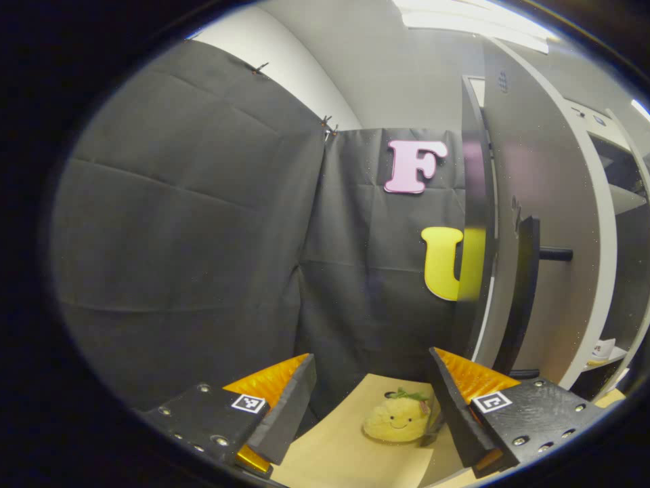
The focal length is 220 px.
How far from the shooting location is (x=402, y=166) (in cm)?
108.2

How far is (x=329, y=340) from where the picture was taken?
1.03 m

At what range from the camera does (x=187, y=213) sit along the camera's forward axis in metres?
0.63

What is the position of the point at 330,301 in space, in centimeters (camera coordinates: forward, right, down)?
(105.5, 1.9, 32.9)

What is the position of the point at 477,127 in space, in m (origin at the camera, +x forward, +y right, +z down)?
(0.326, 0.322, -0.305)

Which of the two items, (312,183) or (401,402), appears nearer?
(401,402)

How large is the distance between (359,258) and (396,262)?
0.592 ft

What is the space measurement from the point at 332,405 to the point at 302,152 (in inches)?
67.79

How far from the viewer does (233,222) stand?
803mm

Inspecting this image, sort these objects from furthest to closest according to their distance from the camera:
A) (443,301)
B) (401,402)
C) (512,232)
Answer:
(443,301), (401,402), (512,232)

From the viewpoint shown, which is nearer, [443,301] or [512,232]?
[512,232]

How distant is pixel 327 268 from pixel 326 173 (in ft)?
2.06

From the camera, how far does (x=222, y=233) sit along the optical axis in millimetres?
759

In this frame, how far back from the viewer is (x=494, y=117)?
0.846ft

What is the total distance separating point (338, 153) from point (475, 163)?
38.84 inches

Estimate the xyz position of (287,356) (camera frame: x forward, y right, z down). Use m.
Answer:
(0.984, -0.222, 0.653)

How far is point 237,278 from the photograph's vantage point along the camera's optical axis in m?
0.81

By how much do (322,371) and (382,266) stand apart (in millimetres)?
753

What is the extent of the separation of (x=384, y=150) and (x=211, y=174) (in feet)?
3.13

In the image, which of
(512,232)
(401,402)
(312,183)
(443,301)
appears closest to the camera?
(512,232)

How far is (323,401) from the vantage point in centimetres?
101.5

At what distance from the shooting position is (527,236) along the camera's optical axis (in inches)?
3.94

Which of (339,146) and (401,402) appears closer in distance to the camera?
(401,402)
